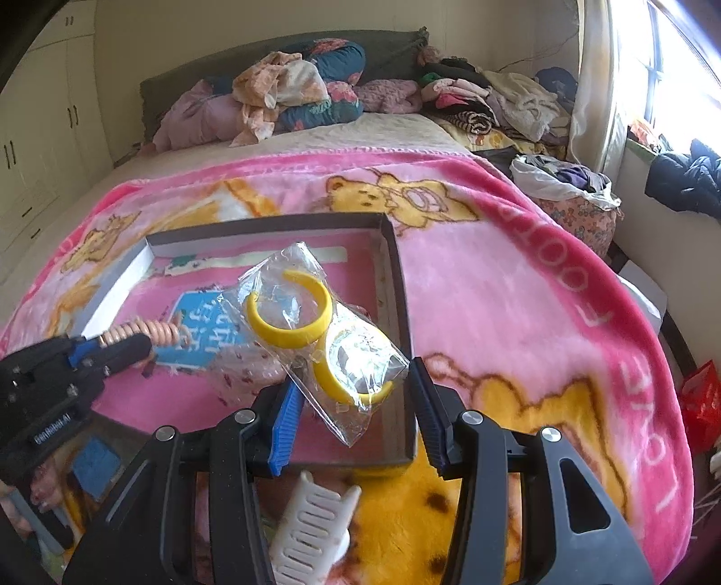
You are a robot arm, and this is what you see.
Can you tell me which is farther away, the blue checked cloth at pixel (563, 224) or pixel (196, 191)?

no blue checked cloth in view

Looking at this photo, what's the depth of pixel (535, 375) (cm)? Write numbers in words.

seventeen centimetres

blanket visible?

yes

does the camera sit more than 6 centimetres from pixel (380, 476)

yes

